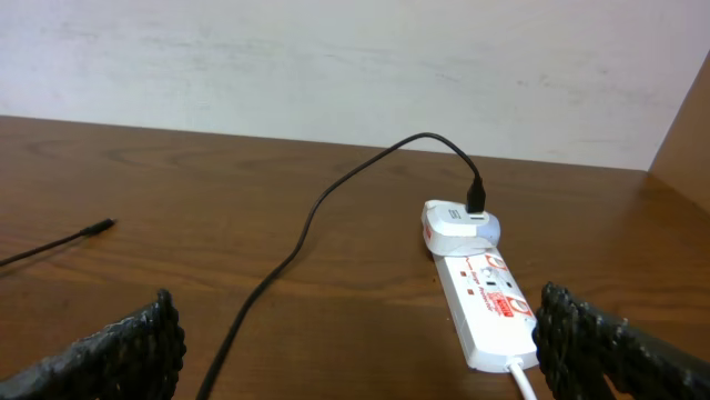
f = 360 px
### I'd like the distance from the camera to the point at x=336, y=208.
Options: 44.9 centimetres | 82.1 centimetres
44.9 centimetres

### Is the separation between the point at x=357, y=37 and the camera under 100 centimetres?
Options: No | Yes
Yes

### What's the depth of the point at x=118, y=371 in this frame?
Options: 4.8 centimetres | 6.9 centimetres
6.9 centimetres

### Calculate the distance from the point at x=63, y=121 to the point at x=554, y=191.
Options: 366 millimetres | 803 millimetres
803 millimetres

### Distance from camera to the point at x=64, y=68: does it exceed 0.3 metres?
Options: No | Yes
Yes

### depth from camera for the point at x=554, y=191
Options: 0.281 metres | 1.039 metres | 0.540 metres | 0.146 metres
0.540 metres

